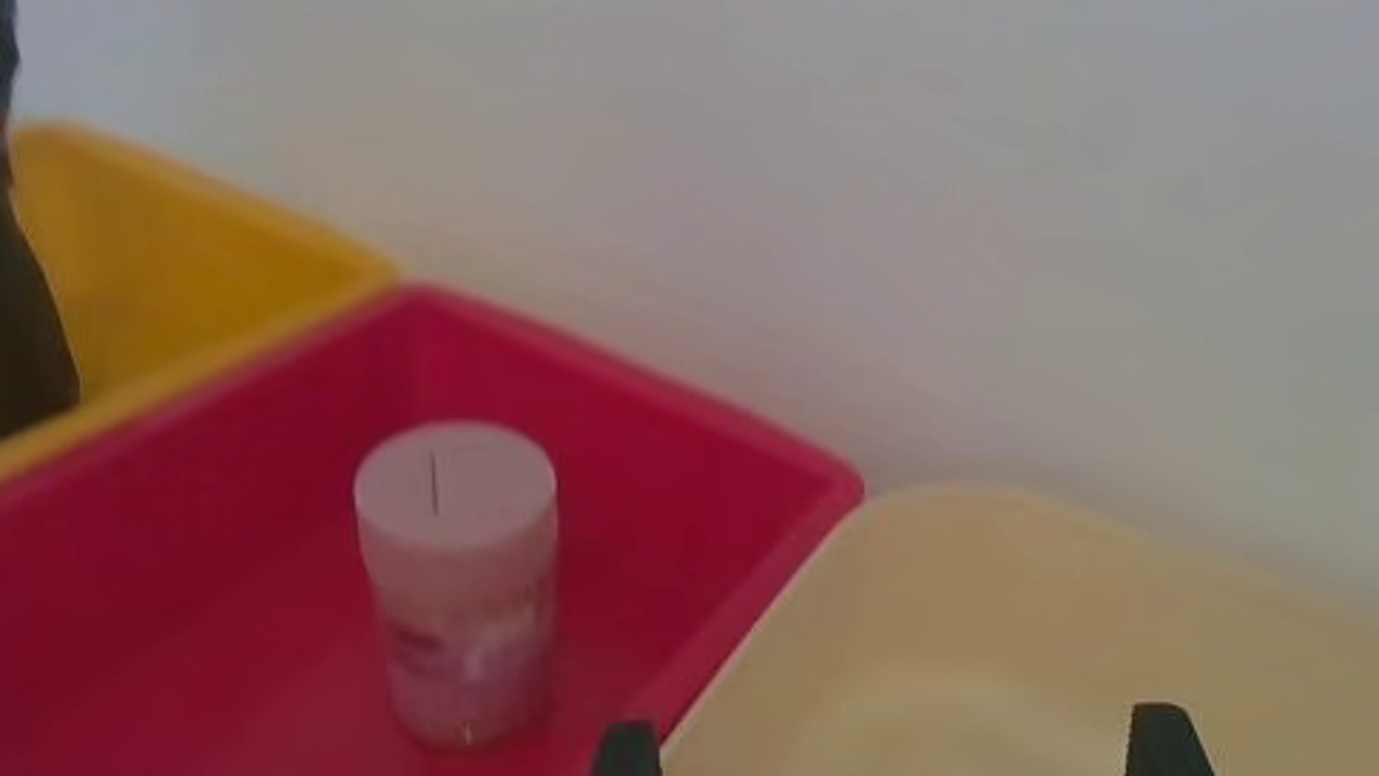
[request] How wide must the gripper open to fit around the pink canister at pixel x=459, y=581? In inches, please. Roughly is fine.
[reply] 2 in
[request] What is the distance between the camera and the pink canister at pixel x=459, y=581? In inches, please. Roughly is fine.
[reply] 11 in
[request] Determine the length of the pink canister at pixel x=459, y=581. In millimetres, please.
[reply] 93 mm
